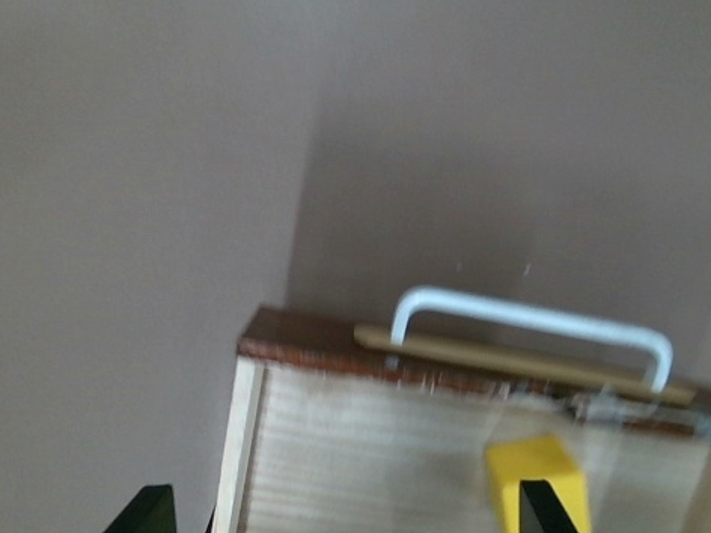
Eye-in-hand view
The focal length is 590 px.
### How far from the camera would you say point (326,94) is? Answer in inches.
Approx. 16.7 in

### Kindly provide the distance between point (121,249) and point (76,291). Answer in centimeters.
Approx. 5.1 cm

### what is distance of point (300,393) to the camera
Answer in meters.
Approx. 0.358 m

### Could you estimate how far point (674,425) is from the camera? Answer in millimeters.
Approx. 293 mm

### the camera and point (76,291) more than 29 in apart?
No

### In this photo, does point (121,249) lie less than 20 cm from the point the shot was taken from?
No

